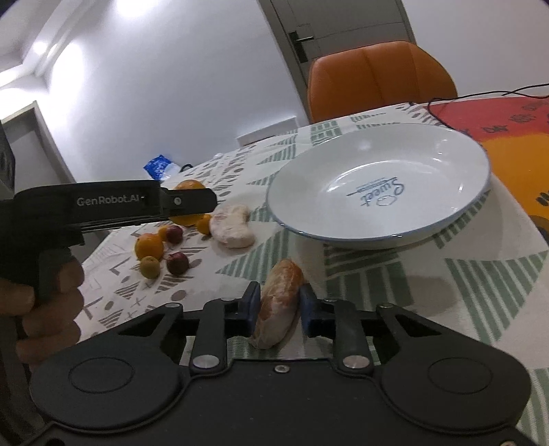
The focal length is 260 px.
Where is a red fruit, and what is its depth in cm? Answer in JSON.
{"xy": [178, 262], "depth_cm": 25.2}
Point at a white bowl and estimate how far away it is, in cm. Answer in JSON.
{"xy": [387, 186], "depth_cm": 23.4}
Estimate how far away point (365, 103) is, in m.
0.692
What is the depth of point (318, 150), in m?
0.293
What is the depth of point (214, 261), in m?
0.251
